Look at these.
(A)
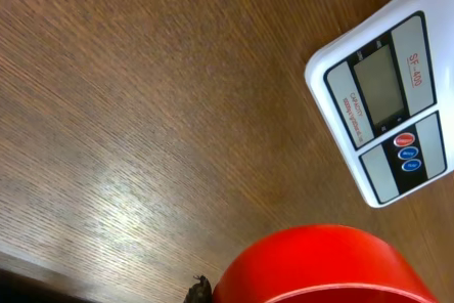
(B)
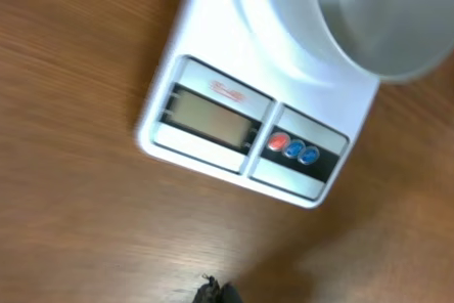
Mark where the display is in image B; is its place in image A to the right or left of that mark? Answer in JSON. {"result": "right"}
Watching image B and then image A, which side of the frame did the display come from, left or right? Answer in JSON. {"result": "left"}
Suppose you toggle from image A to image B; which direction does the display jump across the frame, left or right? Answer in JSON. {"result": "left"}
